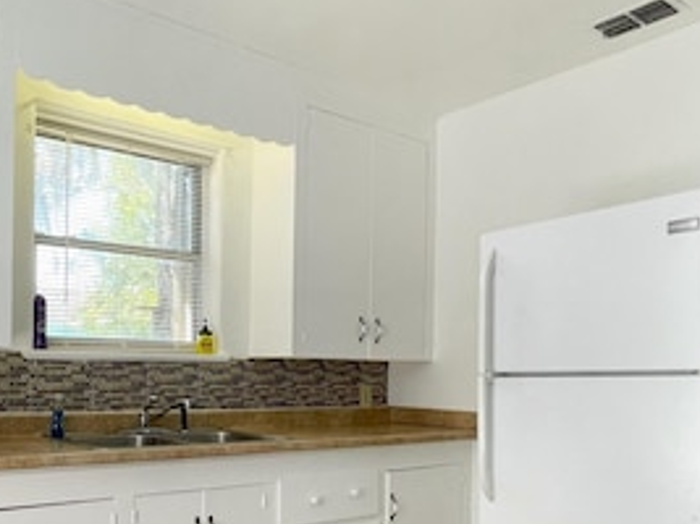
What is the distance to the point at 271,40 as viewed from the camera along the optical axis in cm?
305

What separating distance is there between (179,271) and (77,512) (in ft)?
4.70

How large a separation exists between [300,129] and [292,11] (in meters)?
0.56

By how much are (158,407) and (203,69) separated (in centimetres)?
139

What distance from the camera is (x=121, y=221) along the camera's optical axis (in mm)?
3030

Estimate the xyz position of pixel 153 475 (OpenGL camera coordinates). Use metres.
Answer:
(-0.65, -0.71, -2.19)

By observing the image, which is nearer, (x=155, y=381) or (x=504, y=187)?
(x=155, y=381)

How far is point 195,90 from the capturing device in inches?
114

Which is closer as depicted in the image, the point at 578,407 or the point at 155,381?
the point at 578,407

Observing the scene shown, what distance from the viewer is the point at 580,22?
3.02m

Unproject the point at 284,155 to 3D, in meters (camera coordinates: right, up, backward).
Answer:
(-0.32, 0.45, -3.30)

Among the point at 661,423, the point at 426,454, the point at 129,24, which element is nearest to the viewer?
the point at 661,423

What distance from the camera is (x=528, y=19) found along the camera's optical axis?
2983 millimetres

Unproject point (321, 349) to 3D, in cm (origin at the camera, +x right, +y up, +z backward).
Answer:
(-15, -42, -325)

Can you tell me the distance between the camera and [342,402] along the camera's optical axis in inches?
146

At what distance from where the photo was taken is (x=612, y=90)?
130 inches

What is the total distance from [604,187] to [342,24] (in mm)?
1267

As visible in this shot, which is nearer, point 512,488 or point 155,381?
point 512,488

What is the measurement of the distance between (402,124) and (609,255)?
172 cm

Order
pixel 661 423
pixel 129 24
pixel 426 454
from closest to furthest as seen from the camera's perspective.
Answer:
pixel 661 423
pixel 129 24
pixel 426 454

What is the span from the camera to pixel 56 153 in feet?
9.32

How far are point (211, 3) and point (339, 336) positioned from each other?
4.89ft

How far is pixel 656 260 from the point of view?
2.14 meters
